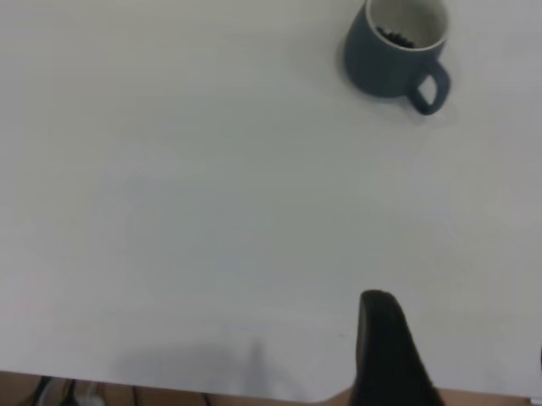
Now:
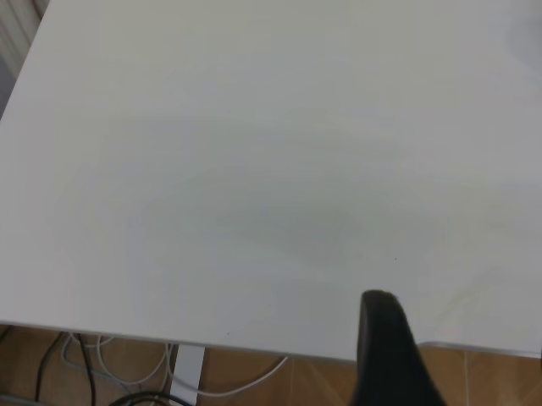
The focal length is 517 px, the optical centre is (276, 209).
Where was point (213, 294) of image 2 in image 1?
[153, 334]
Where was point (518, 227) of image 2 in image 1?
[461, 262]
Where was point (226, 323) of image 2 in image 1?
[166, 364]
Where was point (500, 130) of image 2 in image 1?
[453, 156]
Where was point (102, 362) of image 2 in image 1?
hidden
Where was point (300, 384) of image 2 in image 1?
hidden
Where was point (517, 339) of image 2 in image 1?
[451, 377]
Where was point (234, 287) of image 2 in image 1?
[175, 325]
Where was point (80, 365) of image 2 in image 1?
hidden
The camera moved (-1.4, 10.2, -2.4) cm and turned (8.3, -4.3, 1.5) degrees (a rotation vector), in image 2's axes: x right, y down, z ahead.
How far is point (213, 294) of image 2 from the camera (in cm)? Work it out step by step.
Same point in image 1: (153, 334)
Lens distortion: small
Without the rotation = (153, 334) rotated by (-8.3, 4.3, -1.5) degrees = (193, 417)
Disparity in y = 417 − 294 = 123 px
Pixels from centre = 417 − 209 = 208 px
Depth = (focal length × move down − pixels from centre × move ahead) ÷ disparity = (517 × 10.2 − 208 × (-2.4)) ÷ 123 = (5273.4 − (-499.2)) ÷ 123 = 5772.6 ÷ 123 = 46.9 cm
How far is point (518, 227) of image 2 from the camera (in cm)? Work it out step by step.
Same point in image 1: (461, 262)
Lens distortion: small
Without the rotation = (461, 262) rotated by (-8.3, 4.3, -1.5) degrees = (514, 337)
Disparity in y = 337 − 227 = 110 px
Pixels from centre = 337 − 209 = 128 px
Depth = (focal length × move down − pixels from centre × move ahead) ÷ disparity = (517 × 10.2 − 128 × (-2.4)) ÷ 110 = (5273.4 − (-307.2)) ÷ 110 = 5580.6 ÷ 110 = 50.7 cm
